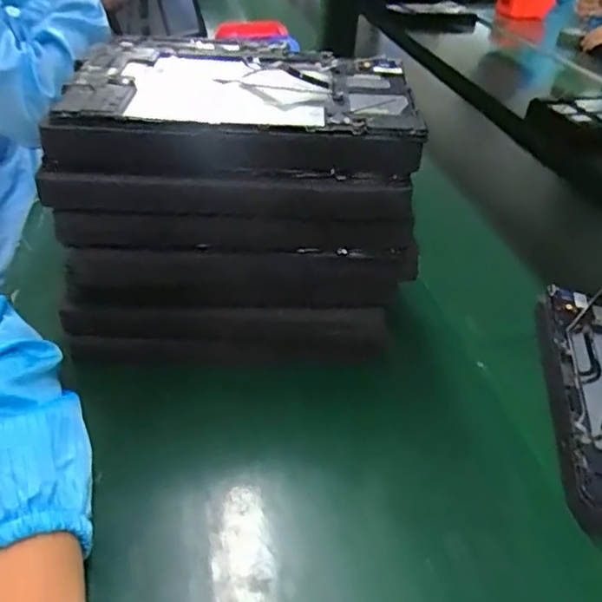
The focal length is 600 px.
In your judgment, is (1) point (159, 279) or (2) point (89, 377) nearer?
(1) point (159, 279)

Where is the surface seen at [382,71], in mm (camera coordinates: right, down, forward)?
(65, -183, 476)

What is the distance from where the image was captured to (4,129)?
2.497 ft

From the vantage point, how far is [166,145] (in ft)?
1.25

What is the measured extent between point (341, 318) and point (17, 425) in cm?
24.4

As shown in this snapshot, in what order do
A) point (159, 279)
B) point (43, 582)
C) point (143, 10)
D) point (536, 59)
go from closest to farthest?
point (43, 582) < point (159, 279) < point (143, 10) < point (536, 59)

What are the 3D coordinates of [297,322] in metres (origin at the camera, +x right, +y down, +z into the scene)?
(-0.003, 0.016, 0.462)

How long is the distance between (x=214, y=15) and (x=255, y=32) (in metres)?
0.64

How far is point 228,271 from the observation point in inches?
16.92

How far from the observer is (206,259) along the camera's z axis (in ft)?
1.39

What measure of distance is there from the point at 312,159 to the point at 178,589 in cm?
27.1

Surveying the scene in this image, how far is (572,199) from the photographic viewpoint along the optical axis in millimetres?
1413

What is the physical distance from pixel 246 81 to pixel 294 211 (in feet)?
0.38

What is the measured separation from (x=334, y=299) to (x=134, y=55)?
0.800ft

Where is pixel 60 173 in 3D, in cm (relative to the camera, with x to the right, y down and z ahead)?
(-15.5, -8.2, 38.4)

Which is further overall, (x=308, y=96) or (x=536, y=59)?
(x=536, y=59)

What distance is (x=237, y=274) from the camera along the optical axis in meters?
0.43

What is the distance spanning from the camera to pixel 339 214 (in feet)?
1.35

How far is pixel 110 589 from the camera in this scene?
326 millimetres

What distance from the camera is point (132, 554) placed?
347 mm

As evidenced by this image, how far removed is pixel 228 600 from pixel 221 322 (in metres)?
0.20

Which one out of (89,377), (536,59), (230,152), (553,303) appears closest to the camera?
(230,152)

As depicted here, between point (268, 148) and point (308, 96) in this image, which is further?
point (308, 96)
